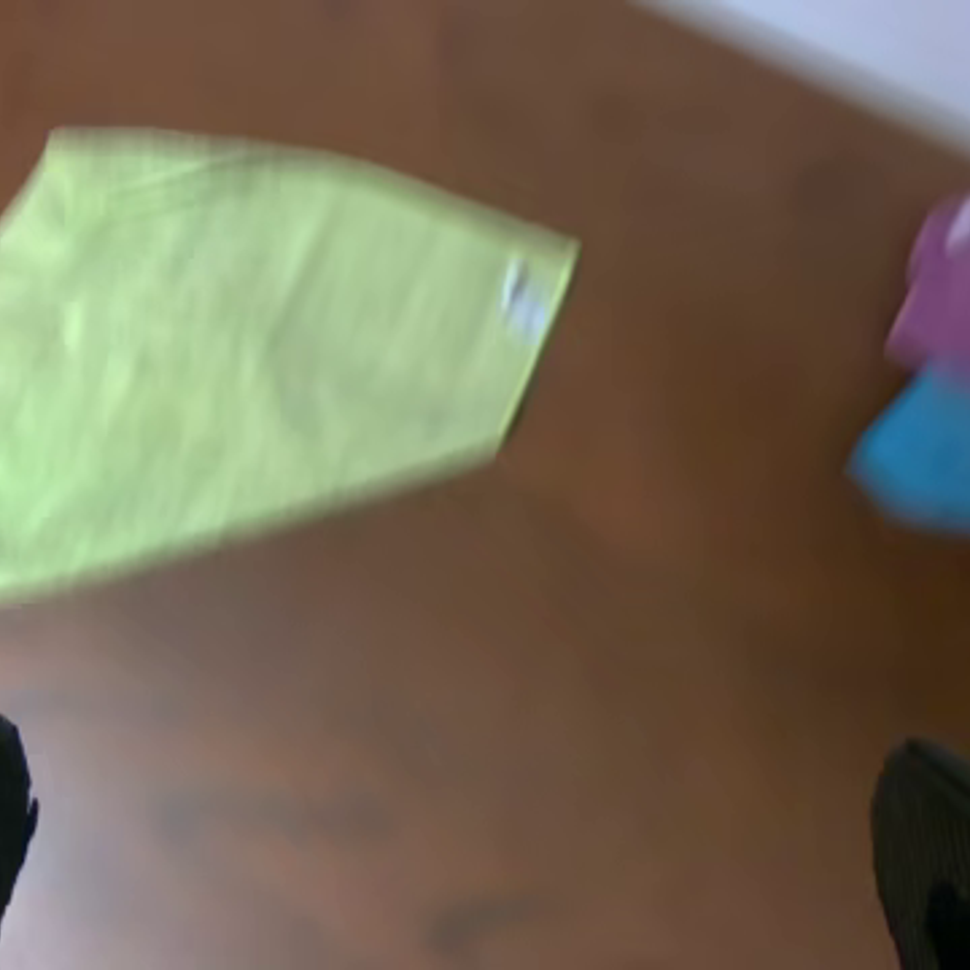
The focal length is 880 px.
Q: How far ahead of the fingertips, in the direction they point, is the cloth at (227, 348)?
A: 39.2 centimeters
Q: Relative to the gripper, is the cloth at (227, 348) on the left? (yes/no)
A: yes
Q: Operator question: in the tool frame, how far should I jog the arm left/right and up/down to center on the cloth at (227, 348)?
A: 12.1 centimeters left, then 6.2 centimeters down
